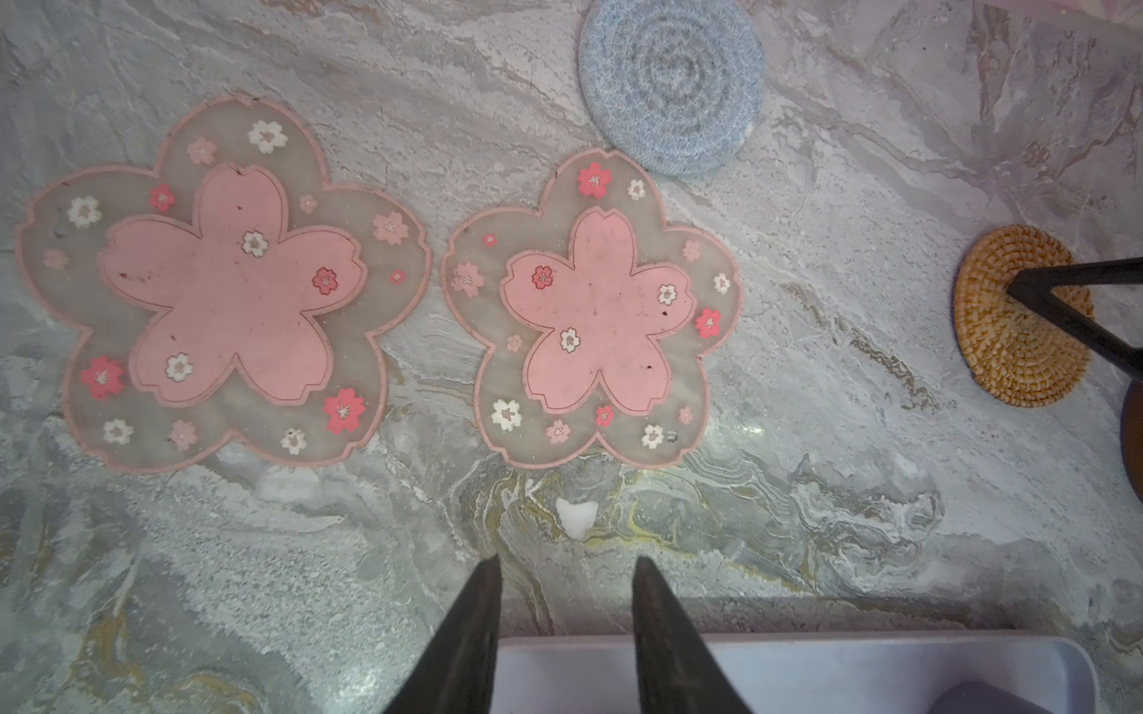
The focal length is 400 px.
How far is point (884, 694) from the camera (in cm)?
22.1
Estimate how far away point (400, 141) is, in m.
0.190
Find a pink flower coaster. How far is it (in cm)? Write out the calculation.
Pixel: (597, 296)
Edges: (562, 165), (635, 464)
Apparent size = √((635 - 562)² + (464 - 165)²) = 308 px
Real size ≈ 14.7 cm
Depth = focal length · real size / apparent size = 400 · 14.7 / 308 = 19.1 cm
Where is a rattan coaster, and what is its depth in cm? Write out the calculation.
Pixel: (1026, 358)
Edges: (1002, 227), (1034, 406)
Apparent size = √((1034 - 1002)² + (406 - 227)²) = 182 px
Real size ≈ 10.6 cm
Depth = focal length · real size / apparent size = 400 · 10.6 / 182 = 23.3 cm
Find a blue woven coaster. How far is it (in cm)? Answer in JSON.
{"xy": [668, 55], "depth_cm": 21.1}
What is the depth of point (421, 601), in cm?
18.2
